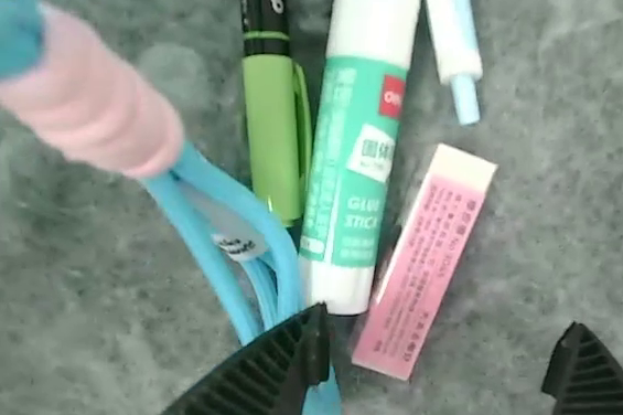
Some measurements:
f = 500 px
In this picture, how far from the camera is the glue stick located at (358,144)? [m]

0.121 m

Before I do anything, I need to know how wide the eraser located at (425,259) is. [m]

0.017 m

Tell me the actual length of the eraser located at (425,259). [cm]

6.3 cm

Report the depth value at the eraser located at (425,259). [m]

0.132 m

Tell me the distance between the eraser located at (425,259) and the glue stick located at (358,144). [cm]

3.5 cm

